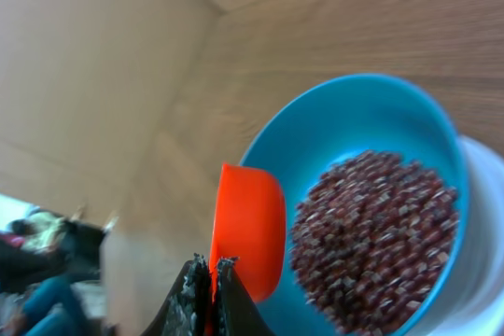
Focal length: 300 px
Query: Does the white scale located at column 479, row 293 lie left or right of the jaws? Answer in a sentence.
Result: Relative to my fingers, the white scale located at column 479, row 293 is on my right.
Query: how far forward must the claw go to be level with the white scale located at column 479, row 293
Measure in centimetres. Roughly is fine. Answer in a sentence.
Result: Counting only the direction the gripper points, the white scale located at column 479, row 293 is ahead of the jaw tips by 4 cm.
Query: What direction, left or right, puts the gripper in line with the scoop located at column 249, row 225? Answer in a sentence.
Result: With respect to the fingers, the scoop located at column 249, row 225 is located on the right.
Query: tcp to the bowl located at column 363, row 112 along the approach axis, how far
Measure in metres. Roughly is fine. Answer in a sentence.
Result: Counting only the direction the gripper points, the bowl located at column 363, row 112 is ahead of the jaw tips by 0.13 m.
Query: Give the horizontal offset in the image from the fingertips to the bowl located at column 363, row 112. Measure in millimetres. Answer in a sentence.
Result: The off-center distance of the bowl located at column 363, row 112 from the gripper centerline is 99 mm right.
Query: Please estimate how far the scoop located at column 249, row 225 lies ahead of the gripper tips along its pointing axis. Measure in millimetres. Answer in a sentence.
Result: Moving straight along its axis, the tool tip reaches the level of the scoop located at column 249, row 225 after 25 mm.
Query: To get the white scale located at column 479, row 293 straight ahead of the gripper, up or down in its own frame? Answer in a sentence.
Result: For pointing at the white scale located at column 479, row 293, the required vertical shift in the tool frame is down.
